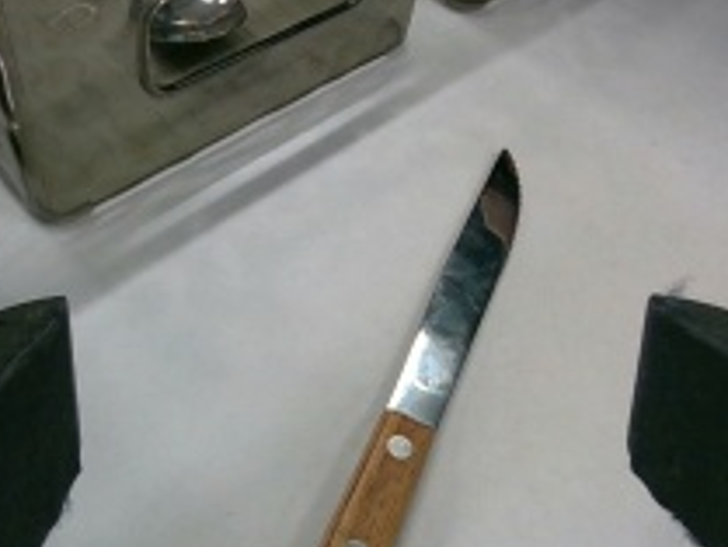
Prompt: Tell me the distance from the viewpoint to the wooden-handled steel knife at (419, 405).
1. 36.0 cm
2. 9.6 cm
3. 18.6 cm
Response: 3

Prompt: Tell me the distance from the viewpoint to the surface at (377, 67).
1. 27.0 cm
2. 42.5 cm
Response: 1

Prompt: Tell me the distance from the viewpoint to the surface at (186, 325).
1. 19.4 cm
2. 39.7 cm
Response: 1

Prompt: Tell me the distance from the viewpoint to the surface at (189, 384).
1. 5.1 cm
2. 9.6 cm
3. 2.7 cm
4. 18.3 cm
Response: 4

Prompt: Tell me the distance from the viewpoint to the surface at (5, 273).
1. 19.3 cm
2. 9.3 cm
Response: 1

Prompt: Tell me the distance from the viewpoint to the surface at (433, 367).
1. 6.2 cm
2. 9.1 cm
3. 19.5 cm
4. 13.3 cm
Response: 3

